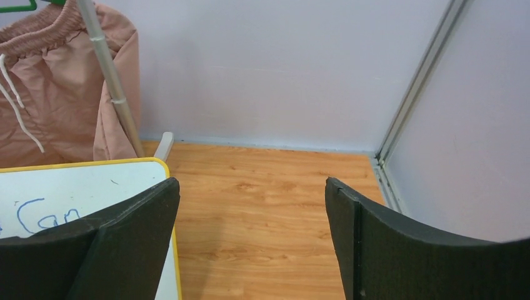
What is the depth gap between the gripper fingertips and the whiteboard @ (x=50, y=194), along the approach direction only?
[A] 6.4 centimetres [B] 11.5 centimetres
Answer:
B
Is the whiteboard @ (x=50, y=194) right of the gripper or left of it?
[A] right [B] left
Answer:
B
